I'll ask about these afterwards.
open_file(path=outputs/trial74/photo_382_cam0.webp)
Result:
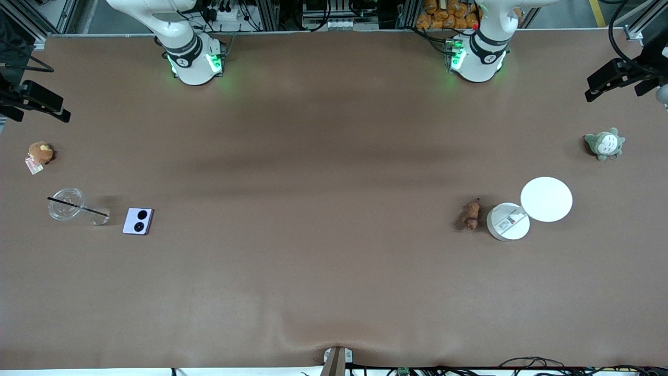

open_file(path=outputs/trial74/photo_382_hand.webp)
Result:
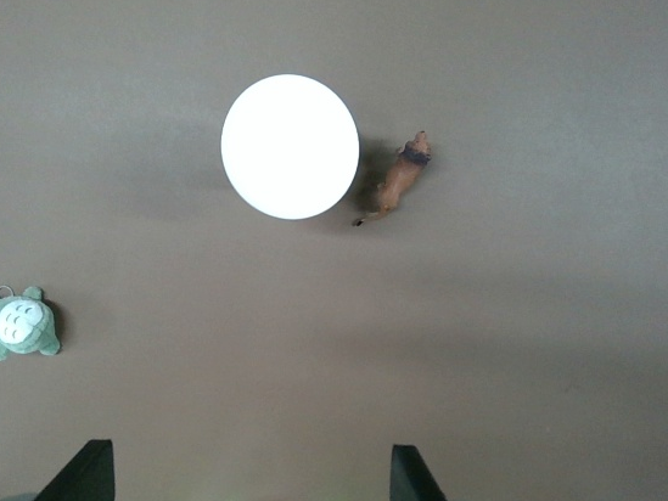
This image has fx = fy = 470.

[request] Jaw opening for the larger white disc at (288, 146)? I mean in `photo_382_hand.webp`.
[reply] The larger white disc at (288, 146): about 4.6 inches.
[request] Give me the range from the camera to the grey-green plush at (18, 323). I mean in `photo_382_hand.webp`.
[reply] 24.1 inches from the camera.
